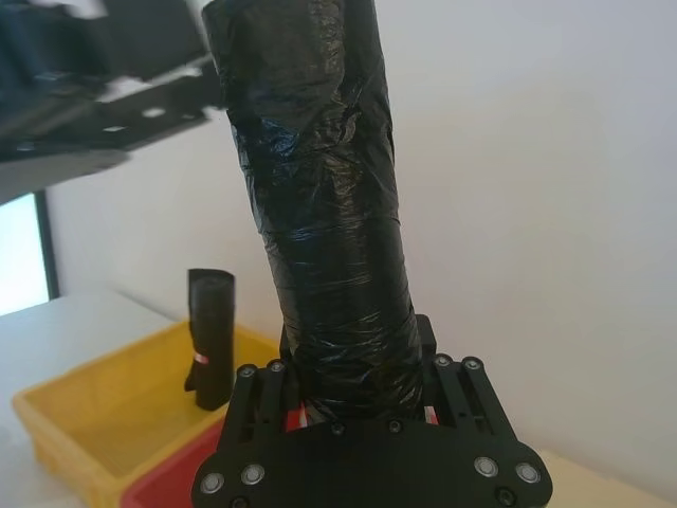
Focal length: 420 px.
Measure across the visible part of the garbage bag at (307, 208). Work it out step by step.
Physical span ≈ 4.5 cm
Edge pixels: (255, 217), (396, 193)
Span in pixels = √((396 - 255)² + (217 - 193)²) = 143 px
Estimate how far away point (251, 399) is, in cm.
14.1
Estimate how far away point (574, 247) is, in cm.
35.0
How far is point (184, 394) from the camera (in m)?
0.513
